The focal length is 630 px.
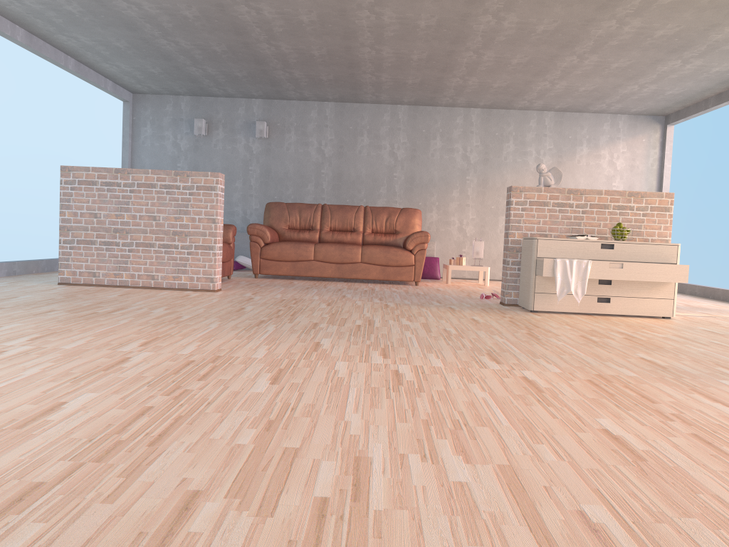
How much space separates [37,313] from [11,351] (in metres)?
1.23

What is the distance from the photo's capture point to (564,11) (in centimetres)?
519

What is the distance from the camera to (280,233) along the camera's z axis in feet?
26.6

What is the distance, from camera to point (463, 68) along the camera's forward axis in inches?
276

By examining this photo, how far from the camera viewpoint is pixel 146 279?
5615mm

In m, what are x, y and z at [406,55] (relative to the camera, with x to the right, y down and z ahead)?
(0.45, -2.29, 6.64)

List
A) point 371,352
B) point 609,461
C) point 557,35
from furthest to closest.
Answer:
1. point 557,35
2. point 371,352
3. point 609,461

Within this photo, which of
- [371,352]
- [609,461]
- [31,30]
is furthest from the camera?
[31,30]

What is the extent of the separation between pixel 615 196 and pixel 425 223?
3.91m

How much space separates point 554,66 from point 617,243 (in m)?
2.62

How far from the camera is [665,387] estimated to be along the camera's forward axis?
2.54 metres

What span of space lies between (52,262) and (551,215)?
5.40 metres

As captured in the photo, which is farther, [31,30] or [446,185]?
[446,185]

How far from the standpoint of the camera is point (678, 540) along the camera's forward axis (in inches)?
47.3

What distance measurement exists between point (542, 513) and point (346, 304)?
12.6ft

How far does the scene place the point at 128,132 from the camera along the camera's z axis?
9.10m

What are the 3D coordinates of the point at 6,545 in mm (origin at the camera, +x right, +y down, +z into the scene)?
(-605, 460, 1066)

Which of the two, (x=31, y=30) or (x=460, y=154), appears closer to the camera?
(x=31, y=30)

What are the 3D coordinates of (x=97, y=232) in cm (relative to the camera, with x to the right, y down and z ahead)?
(-237, -36, 560)

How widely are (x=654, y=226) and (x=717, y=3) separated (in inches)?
71.0

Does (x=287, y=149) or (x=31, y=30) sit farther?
(x=287, y=149)

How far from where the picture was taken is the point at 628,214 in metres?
5.50

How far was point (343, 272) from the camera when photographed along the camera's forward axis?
749cm
